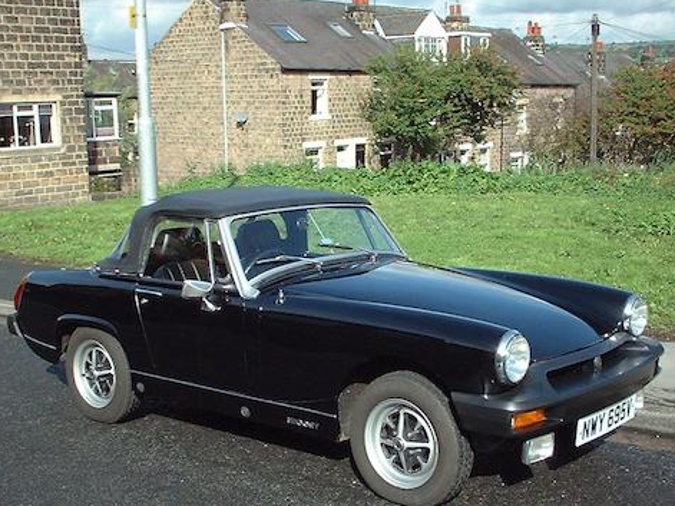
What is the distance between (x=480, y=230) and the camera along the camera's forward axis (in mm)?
13421

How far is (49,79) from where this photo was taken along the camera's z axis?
28.5 m

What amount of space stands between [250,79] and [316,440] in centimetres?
3481

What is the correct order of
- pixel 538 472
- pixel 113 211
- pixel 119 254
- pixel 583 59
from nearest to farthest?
1. pixel 538 472
2. pixel 119 254
3. pixel 113 211
4. pixel 583 59

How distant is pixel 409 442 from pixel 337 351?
0.60 meters

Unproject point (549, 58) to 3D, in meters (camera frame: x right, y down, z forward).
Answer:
(13.25, -12.17, 58.90)

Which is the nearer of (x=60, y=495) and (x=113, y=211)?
(x=60, y=495)

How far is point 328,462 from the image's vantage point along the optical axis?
5.41m

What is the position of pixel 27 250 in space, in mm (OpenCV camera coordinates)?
(-4327, -37, 13411)

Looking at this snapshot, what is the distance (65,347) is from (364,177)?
1585cm

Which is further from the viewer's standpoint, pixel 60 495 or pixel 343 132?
pixel 343 132

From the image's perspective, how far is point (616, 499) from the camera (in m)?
4.76

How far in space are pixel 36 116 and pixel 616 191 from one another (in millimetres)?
18175

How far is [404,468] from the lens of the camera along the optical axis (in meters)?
4.76

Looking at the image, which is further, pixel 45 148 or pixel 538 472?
pixel 45 148

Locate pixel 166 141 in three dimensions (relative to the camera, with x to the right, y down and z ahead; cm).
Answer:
(-781, -512, 4383)

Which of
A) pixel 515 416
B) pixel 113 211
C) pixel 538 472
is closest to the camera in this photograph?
pixel 515 416

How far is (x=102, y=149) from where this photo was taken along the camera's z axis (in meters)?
47.0

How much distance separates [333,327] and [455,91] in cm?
3709

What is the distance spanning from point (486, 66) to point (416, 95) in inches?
132

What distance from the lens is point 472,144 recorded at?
47417 mm

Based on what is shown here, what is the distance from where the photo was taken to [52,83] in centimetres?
2860

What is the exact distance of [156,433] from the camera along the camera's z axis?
6047mm
